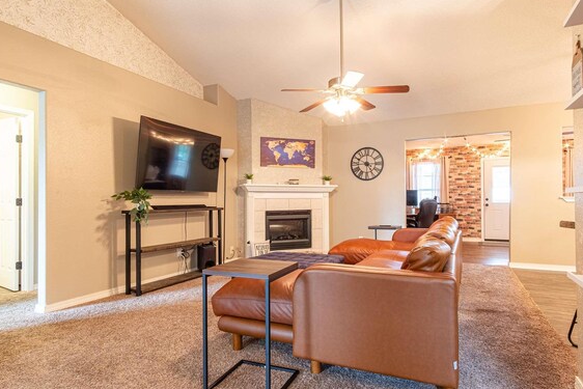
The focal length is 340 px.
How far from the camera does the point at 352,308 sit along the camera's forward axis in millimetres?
1801

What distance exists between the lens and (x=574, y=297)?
3.63 m

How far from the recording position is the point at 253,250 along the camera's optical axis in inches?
221

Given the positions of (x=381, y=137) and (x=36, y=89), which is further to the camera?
(x=381, y=137)

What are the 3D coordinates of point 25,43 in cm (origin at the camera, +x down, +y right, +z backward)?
(-138, -242, -306)

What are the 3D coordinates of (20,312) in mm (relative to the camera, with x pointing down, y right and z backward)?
(1124, -2580, -3186)

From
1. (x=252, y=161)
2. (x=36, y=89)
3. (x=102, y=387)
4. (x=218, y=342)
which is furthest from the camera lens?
(x=252, y=161)

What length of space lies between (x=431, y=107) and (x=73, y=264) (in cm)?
551

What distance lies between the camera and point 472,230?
862cm

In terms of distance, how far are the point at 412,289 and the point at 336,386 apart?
71 centimetres

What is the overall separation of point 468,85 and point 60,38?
5.14 metres

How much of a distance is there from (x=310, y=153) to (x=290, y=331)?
4601 millimetres

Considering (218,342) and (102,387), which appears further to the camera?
(218,342)

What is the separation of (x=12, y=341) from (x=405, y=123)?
6010mm

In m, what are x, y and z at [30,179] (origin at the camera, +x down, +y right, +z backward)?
(-0.17, -3.11, -4.00)

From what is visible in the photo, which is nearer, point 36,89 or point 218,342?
point 218,342

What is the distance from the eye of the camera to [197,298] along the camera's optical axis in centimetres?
356

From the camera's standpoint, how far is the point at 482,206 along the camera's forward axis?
8.56 metres

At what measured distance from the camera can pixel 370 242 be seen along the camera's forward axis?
422 cm

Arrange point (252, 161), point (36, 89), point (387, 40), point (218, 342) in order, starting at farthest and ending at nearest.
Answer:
point (252, 161)
point (387, 40)
point (36, 89)
point (218, 342)

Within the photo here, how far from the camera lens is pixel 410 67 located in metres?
4.59

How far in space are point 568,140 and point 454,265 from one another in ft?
24.4

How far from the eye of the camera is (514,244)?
17.3ft
